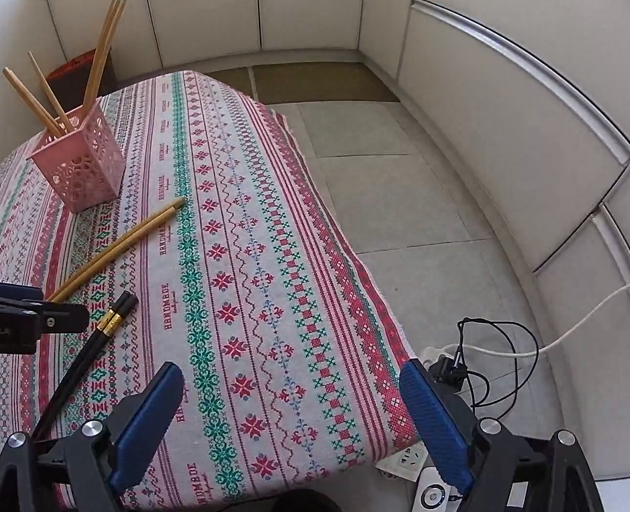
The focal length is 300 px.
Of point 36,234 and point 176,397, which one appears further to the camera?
point 36,234

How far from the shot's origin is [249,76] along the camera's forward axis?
1012 mm

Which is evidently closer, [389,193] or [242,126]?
[242,126]

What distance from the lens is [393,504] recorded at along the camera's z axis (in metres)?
0.323

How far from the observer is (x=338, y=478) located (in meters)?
0.346

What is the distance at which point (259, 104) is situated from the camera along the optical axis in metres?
0.393

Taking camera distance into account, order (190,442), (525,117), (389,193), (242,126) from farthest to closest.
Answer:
1. (389,193)
2. (525,117)
3. (242,126)
4. (190,442)

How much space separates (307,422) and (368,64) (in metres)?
1.327

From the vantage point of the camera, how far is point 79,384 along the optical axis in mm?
169

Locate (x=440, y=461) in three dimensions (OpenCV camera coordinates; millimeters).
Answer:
(39, 59, 68)

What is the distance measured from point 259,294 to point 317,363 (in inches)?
2.69

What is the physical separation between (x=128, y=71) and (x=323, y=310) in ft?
4.225

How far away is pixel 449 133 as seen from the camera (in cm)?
67.7

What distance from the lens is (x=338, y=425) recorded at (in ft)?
0.564

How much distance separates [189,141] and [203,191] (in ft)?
0.341

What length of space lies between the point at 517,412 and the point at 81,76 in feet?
4.664

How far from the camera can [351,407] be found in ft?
0.585

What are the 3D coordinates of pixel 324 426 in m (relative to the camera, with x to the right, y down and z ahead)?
(0.008, 0.109, 0.172)

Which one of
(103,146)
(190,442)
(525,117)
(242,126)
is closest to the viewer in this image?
(190,442)

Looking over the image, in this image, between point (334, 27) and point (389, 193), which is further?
point (334, 27)

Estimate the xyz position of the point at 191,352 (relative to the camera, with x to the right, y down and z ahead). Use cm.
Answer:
(-8.8, 6.8, 19.4)

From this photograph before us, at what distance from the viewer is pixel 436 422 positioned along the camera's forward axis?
0.254 ft
